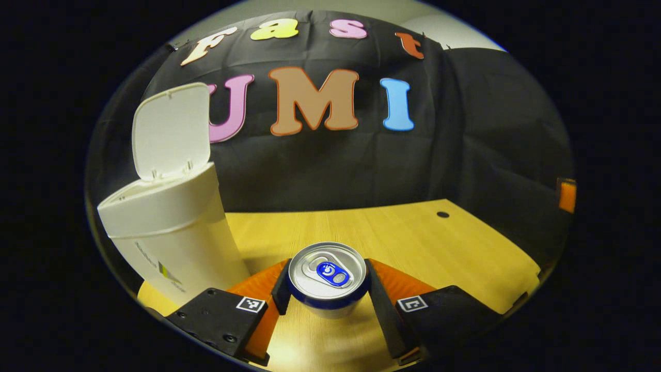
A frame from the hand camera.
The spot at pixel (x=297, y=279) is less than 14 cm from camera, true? Yes.
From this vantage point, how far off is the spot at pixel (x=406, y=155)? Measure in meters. Roughly 0.611 m from the viewpoint.
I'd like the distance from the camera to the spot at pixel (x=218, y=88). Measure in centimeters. Estimated at 40.6 cm.
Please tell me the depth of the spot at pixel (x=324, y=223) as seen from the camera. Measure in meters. That's 0.541 m.
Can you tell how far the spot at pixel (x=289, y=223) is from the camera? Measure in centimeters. I'd estimate 53.8 cm.
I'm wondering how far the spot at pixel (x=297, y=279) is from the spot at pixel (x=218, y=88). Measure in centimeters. roughly 73.6 cm
